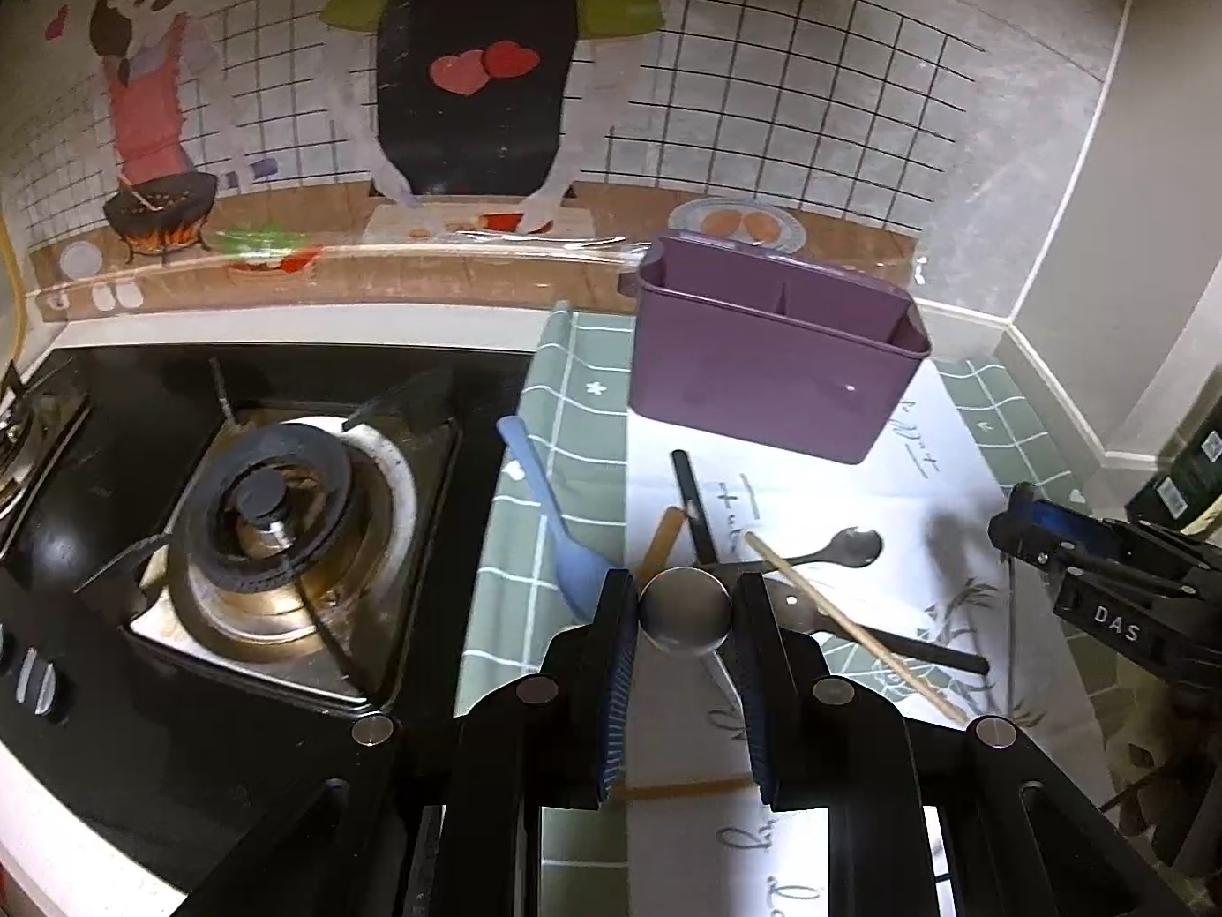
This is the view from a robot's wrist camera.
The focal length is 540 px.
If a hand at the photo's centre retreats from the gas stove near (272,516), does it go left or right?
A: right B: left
A
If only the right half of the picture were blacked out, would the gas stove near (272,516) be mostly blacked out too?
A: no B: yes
A
